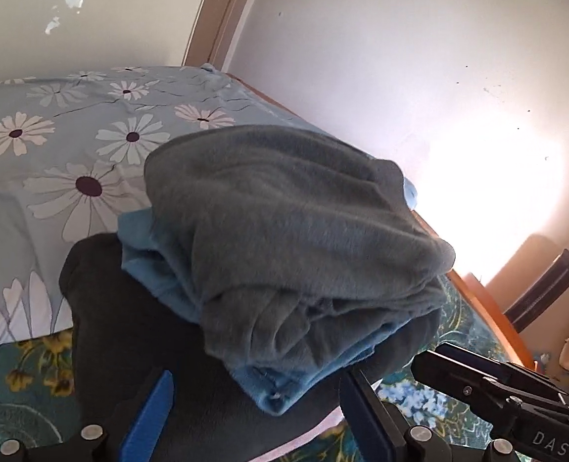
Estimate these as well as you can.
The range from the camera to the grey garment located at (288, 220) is 127 mm.
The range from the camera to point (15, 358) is 194 mm.
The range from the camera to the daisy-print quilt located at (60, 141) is 447 mm.
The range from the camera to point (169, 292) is 174 mm.
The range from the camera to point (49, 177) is 323 mm.
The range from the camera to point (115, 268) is 190 mm.
